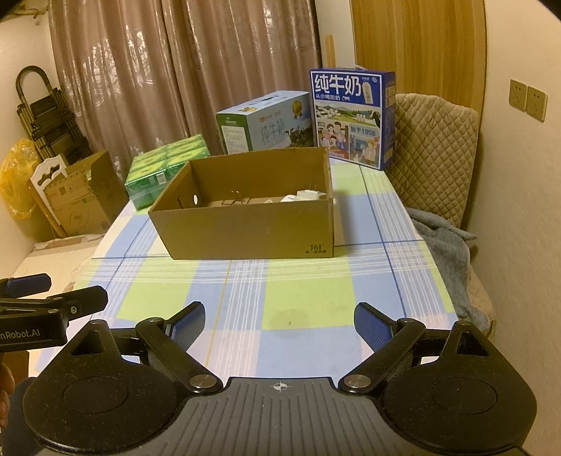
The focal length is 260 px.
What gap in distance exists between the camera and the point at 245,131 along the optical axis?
0.61 meters

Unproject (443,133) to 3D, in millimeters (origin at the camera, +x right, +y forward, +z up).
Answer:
(531, 682, 357)

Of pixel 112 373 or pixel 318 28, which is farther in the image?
pixel 318 28

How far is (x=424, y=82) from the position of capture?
63.1 cm

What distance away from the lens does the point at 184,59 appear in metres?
1.19

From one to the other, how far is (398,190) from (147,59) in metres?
1.63

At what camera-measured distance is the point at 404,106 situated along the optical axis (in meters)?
0.66

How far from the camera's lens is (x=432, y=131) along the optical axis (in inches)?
26.98

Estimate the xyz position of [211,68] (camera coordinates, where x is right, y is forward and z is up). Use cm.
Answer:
(-41.4, 129.2, 105.6)

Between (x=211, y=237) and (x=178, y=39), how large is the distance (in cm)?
140.7

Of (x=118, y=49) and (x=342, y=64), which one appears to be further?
(x=118, y=49)

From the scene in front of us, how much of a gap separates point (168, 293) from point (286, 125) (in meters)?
0.54

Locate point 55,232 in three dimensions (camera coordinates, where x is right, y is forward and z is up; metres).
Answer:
(-1.387, 1.182, 0.069)

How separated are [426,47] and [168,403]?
0.94 metres

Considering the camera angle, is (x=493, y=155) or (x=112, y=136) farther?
(x=112, y=136)

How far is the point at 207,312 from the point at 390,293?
0.30 m

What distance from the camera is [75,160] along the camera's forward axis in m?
1.46

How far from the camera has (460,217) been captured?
841mm

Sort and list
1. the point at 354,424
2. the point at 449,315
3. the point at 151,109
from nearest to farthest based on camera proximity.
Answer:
the point at 354,424, the point at 449,315, the point at 151,109

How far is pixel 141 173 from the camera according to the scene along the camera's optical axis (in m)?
0.68

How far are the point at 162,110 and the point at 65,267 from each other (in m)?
1.15

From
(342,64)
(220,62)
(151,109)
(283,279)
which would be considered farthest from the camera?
(151,109)

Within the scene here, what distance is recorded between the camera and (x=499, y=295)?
26.89 inches
